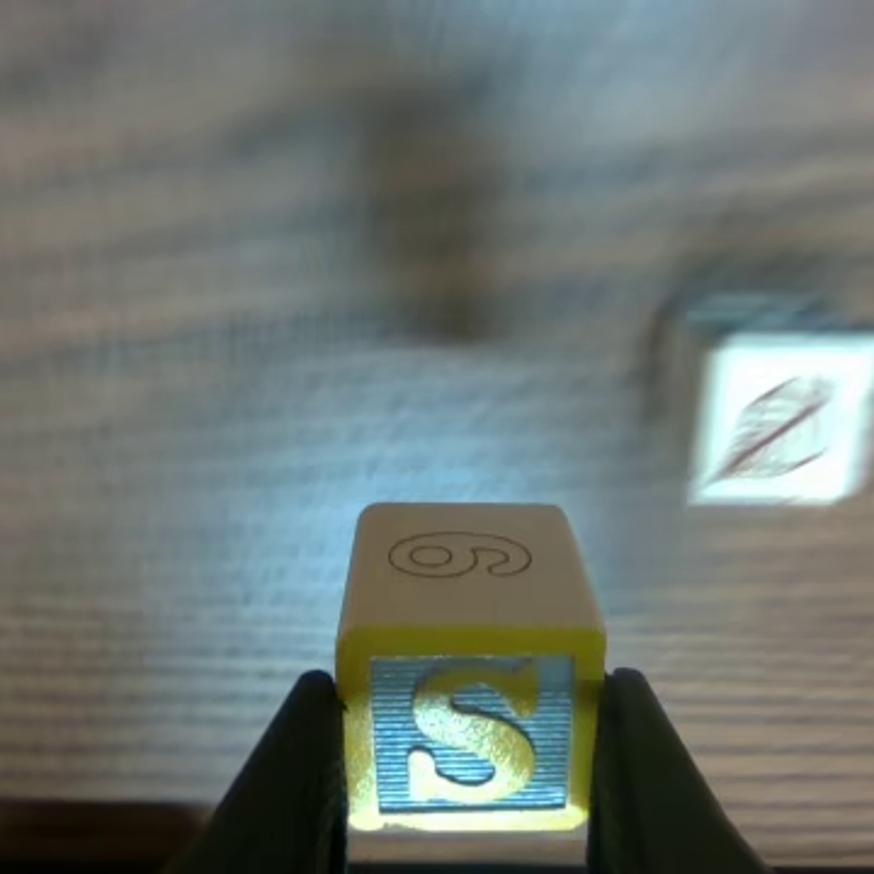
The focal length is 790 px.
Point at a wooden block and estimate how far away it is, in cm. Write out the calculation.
Pixel: (472, 630)
Edge pixels: (338, 667), (603, 667)
Apparent span = 603 - 338 = 265 px
Real span ≈ 2.9 cm
Distance from the camera = focal length · real span / apparent span = 790 · 2.9 / 265 = 8.6 cm
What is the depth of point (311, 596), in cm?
18.2
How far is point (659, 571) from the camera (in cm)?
18.3
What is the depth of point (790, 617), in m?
0.189
